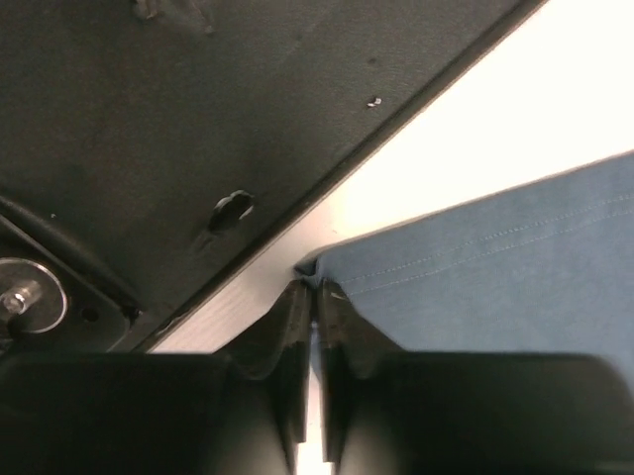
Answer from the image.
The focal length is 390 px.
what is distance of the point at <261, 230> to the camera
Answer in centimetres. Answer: approximately 14.4 centimetres
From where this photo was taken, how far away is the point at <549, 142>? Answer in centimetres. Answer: approximately 13.8 centimetres
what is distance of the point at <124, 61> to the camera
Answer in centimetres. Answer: approximately 12.0 centimetres
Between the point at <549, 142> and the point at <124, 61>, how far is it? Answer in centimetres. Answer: approximately 14.6 centimetres
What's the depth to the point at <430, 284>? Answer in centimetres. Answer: approximately 15.8 centimetres
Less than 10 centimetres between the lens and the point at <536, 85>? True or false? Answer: false
